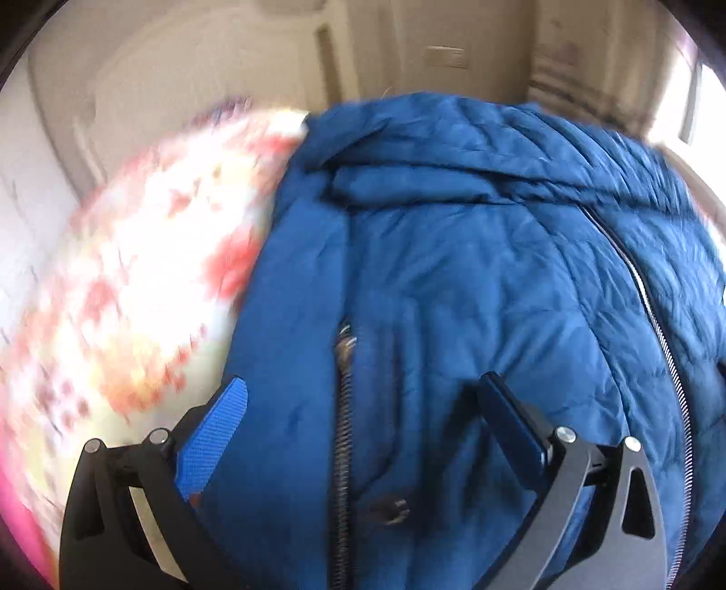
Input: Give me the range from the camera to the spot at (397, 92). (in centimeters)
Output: Somewhere near 86.4 cm.
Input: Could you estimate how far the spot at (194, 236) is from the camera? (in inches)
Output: Estimated at 8.9 in.
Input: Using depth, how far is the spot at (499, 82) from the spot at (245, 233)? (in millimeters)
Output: Straight line: 1182 mm.
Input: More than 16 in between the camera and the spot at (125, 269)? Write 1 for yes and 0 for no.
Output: 0
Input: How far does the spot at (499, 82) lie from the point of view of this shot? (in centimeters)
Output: The spot at (499, 82) sits about 77.5 cm away.
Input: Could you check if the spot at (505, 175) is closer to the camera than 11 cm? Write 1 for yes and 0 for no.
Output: 0
